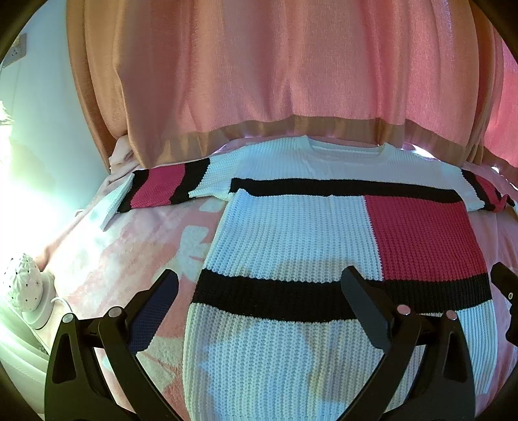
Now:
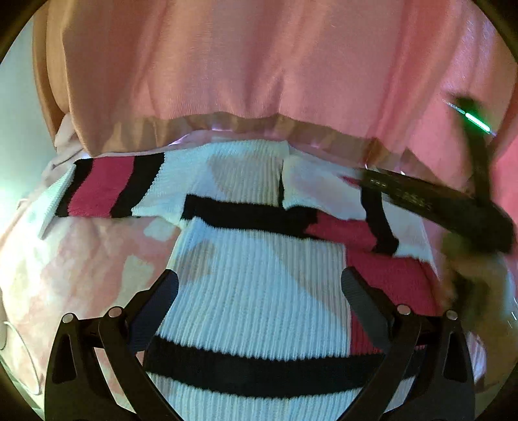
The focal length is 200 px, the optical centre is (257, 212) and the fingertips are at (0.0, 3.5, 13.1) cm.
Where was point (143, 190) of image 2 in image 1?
[196, 182]
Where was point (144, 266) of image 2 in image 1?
[199, 231]
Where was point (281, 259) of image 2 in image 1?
[311, 212]
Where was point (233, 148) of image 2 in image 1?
[264, 147]
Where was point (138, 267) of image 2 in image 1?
[194, 233]
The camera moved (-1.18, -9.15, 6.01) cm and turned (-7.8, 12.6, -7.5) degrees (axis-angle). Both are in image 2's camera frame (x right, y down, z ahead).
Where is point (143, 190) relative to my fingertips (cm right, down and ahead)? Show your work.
Same point in image 1: (196, 182)
Lens distortion: significant, but it mostly cancels in the depth
Without the rotation = (196, 182) rotated by (7.8, -12.6, 7.5) degrees = (148, 137)
Shift in y = 137 - 190 = -53 px
Pixels from centre = 137 - 212 = -75 px
Depth = (focal length × move down - pixels from centre × move ahead) / shift = (200 × (-9.15) - (-75) × 6.01) / (-53) = (-1830 - (-450.75)) / (-53) = -1379.25 / (-53) = 26.0 cm
Right of the camera ≈ -17.0 cm
Down from the camera ≈ -3.2 cm
From the fingertips = (right, down, depth) - fingertips = (-17.0, -3.2, 26.0) - (0.0, 3.5, 13.1) = (-17.0, -6.7, 12.9) cm
Between the fingers? no
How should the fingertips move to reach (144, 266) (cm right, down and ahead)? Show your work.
Same point in image 1: (199, 231)
Lens distortion: too large to triangulate
Depth ≈ 20.7 cm
Right of the camera ≈ -13.6 cm
Down from the camera ≈ 6.6 cm
From the fingertips = (right, down, depth) - fingertips = (-13.6, 6.6, 20.7) - (0.0, 3.5, 13.1) = (-13.6, 3.1, 7.6) cm
Between the fingers? no
